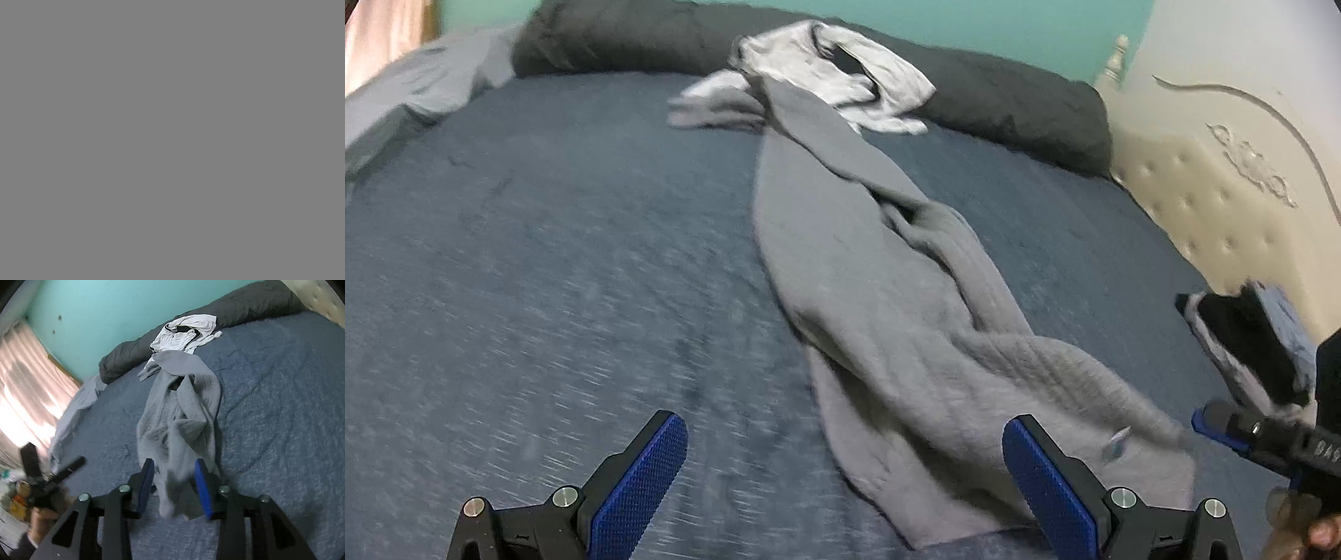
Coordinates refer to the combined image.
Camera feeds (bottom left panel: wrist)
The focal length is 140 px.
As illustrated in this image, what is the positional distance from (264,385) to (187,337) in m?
0.638

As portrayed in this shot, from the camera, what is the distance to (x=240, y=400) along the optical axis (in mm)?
329

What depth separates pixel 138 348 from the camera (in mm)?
973

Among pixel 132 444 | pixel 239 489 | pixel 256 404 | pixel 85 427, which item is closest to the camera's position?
pixel 239 489

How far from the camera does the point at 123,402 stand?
73.8 cm

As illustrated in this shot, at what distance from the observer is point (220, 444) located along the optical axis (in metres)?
0.291

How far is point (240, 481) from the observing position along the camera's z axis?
0.217 m

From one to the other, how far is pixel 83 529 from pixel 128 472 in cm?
37.4

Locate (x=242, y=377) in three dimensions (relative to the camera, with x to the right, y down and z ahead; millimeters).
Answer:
(214, -133, 377)

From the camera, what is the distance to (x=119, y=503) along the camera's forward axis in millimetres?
63

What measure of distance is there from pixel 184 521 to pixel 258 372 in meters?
0.441

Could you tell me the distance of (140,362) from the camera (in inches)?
40.71

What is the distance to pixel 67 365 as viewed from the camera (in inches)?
61.39

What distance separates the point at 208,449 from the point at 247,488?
105 mm

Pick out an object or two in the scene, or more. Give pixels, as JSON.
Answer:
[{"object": "pink curtain", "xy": [23, 385]}]

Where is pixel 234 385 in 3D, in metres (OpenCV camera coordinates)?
(0.182, -0.105, 0.377)

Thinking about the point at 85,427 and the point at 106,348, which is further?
the point at 106,348
